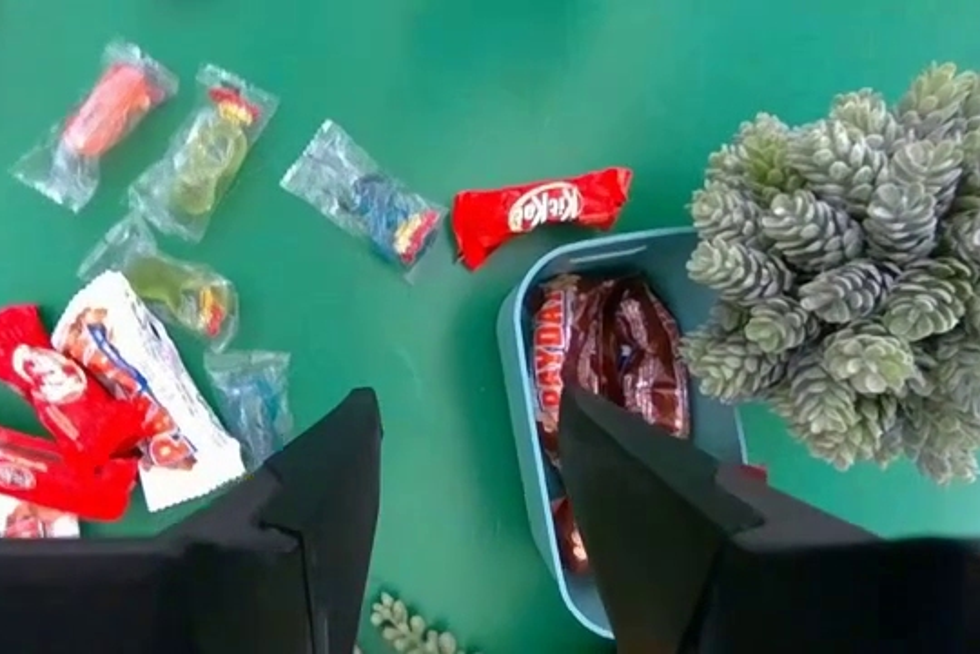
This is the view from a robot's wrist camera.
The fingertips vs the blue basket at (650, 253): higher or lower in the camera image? The fingertips are lower in the camera image.
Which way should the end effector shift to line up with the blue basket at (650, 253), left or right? Horizontally, the blue basket at (650, 253) is offset from the gripper to the right.
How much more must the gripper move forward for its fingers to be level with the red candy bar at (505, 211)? The axial distance from the jaws to the red candy bar at (505, 211) is 17.1 cm.
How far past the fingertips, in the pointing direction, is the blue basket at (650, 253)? Only counting the approach direction, the blue basket at (650, 253) is forward of the fingertip plane by 15.5 cm.
